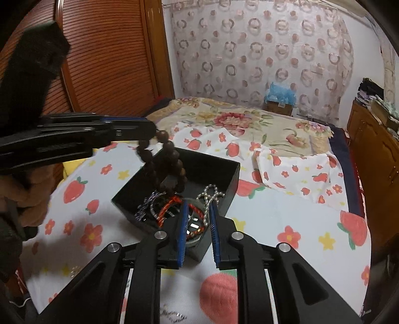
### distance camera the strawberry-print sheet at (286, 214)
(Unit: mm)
That's 191 mm.

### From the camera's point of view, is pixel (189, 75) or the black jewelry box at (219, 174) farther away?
Pixel (189, 75) is further.

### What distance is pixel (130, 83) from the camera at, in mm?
Around 915 mm.

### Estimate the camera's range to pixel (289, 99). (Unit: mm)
The camera is 1408 mm from pixel (289, 99).

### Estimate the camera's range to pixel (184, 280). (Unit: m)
It's 0.146 m away.

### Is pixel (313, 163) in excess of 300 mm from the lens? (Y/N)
Y

